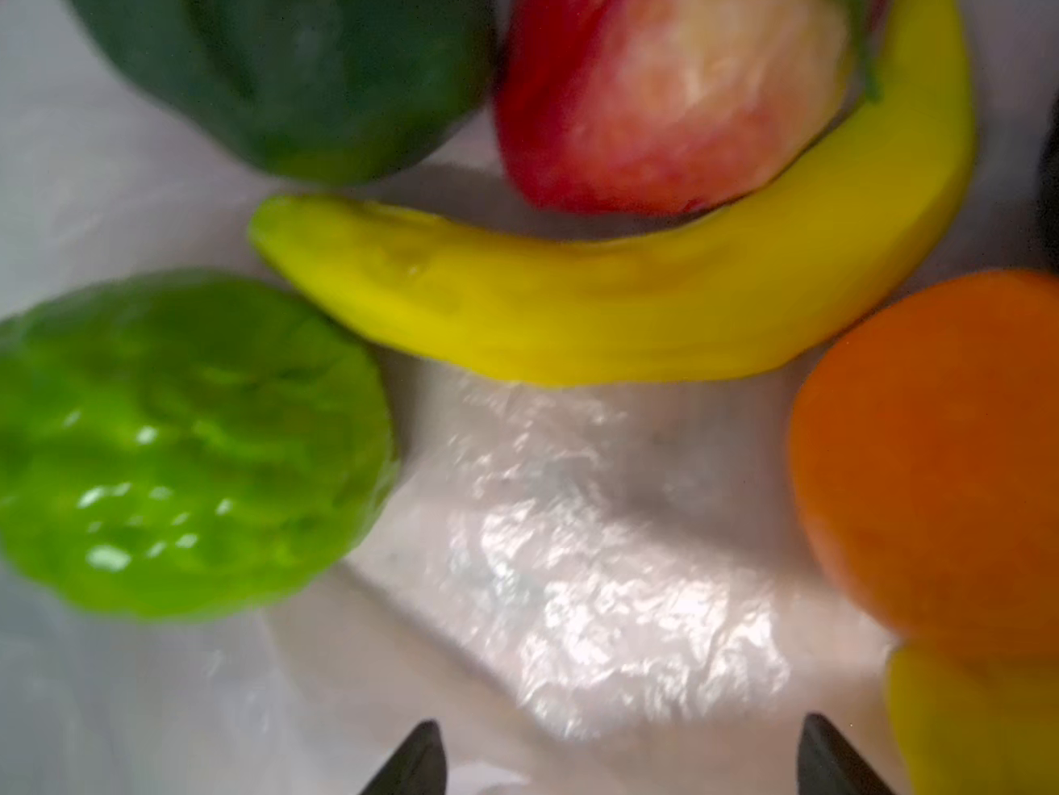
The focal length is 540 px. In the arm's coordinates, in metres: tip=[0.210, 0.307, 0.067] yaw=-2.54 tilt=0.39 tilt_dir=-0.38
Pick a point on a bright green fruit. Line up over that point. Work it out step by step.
Bright green fruit: at (171, 446)
Where the gripper would land: (653, 600)
Error right in the picture ≈ -0.075 m
Error up in the picture ≈ 0.047 m
Picture right, in the arm's axes = (cos(yaw), sin(yaw)) = (cos(-2.54), sin(-2.54)) = (-0.824, -0.566)
Picture up, in the arm's axes = (-sin(yaw), cos(yaw)) = (0.566, -0.824)
Move = error right × picture right + error up × picture up = -0.075 × (-0.824, -0.566) + 0.047 × (0.566, -0.824) = (0.088, 0.004) m
New position = tip + move = (0.210, 0.307) + (0.088, 0.004) = (0.298, 0.311) m
Length of the move = √(0.088² + 0.004²) = 0.088 m
Already lined up (within 0.02 m)? 0.088 ≥ 0.02, so no
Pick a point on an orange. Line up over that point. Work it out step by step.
Orange: at (1010, 466)
Where the gripper would land: (653, 600)
Error right in the picture ≈ 0.060 m
Error up in the picture ≈ 0.047 m
Picture right, in the arm's axes = (cos(yaw), sin(yaw)) = (cos(-2.54), sin(-2.54)) = (-0.824, -0.566)
Picture up, in the arm's axes = (-sin(yaw), cos(yaw)) = (0.566, -0.824)
Move = error right × picture right + error up × picture up = 0.060 × (-0.824, -0.566) + 0.047 × (0.566, -0.824) = (-0.023, -0.073) m
New position = tip + move = (0.210, 0.307) + (-0.023, -0.073) = (0.187, 0.234) m
Length of the move = √((-0.023)² + (-0.073)²) = 0.077 m
Already lined up (within 0.02 m)? 0.077 ≥ 0.02, so no
